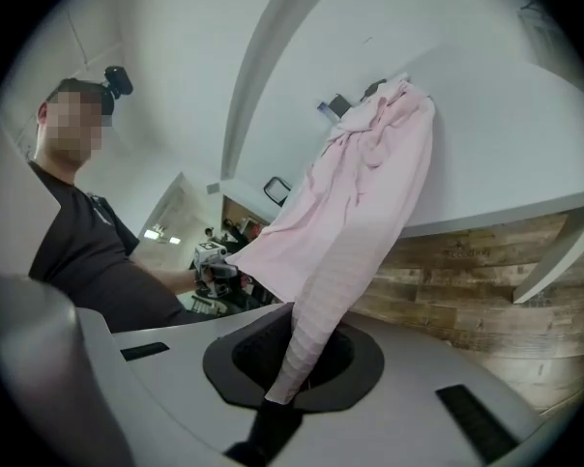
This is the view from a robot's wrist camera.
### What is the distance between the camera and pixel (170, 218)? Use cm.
Approximately 384.3 cm.

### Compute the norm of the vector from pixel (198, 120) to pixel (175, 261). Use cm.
Approximately 499.5 cm.

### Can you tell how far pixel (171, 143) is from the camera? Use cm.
Approximately 159.8 cm.

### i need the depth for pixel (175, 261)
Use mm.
Approximately 4344 mm.

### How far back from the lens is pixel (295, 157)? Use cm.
Approximately 134.8 cm.

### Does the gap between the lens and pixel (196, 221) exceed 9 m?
No.

